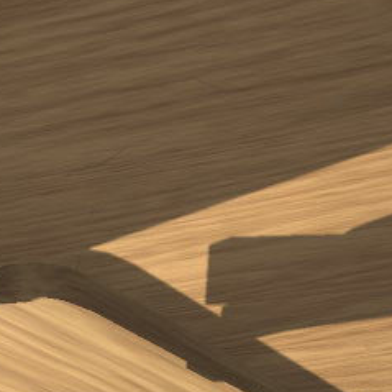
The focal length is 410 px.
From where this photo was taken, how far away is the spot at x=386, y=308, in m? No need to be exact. The spot at x=386, y=308 sits about 0.14 meters away.
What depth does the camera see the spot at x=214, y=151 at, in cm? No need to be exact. 10 centimeters.
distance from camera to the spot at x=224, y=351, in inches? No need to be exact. I'd say 6 inches.
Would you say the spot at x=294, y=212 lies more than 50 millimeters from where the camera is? yes
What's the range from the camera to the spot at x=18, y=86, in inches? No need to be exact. Close to 3 inches.
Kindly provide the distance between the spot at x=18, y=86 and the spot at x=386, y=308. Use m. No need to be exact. 0.13 meters
